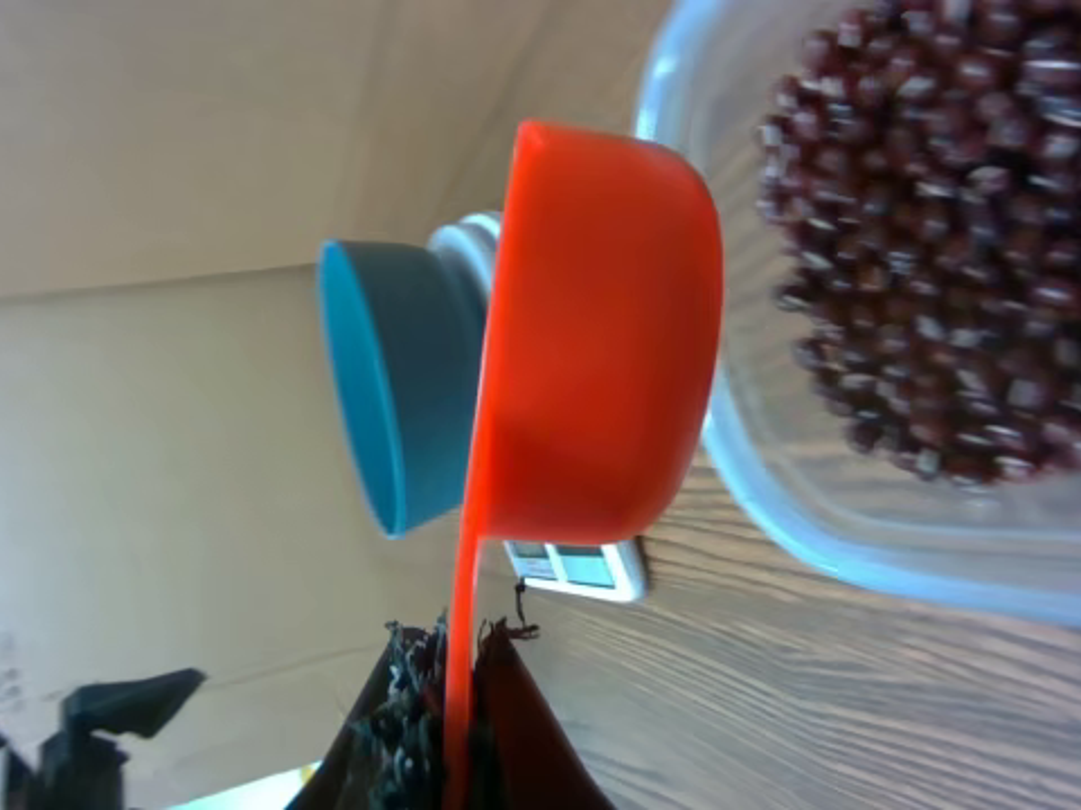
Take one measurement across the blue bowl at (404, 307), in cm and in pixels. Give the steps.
Physical size ≈ 14.5 cm
Edge pixels: (401, 246), (401, 534)
Apparent size = 534 - 246 = 288 px
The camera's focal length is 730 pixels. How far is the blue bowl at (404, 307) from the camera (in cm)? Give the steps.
Depth = focal length * physical size / apparent size = 730 * 14.5 / 288 = 36.8 cm
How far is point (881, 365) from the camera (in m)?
0.143
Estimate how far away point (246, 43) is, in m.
0.566
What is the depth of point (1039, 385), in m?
0.122
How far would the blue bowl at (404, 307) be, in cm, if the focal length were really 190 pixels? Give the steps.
Depth = focal length * physical size / apparent size = 190 * 14.5 / 288 = 9.6 cm
